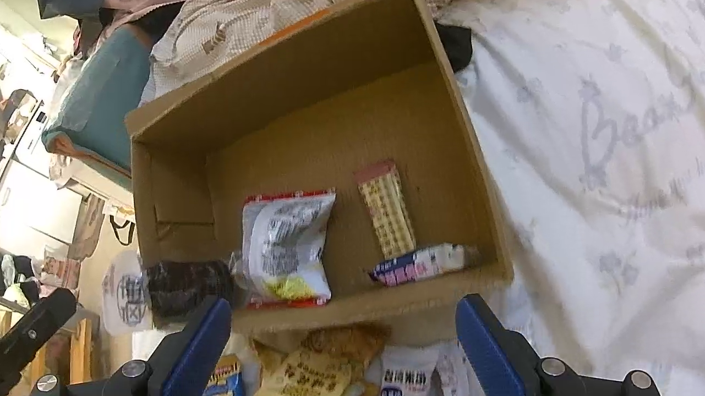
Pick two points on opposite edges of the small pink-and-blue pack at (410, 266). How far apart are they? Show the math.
True size ≈ 8.1 cm
Opposite edges: (370, 277), (477, 250)
Apparent size = sqrt((477 - 370)^2 + (277 - 250)^2) = 110 px
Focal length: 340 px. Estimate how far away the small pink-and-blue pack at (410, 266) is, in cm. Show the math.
Depth = focal length * true size / apparent size = 340 * 8.1 / 110 = 25.0 cm
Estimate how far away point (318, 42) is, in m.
0.216
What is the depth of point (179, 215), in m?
0.314
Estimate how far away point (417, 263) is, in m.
0.239
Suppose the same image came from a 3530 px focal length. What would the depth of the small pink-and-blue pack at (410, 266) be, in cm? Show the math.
Depth = focal length * true size / apparent size = 3530 * 8.1 / 110 = 259.9 cm
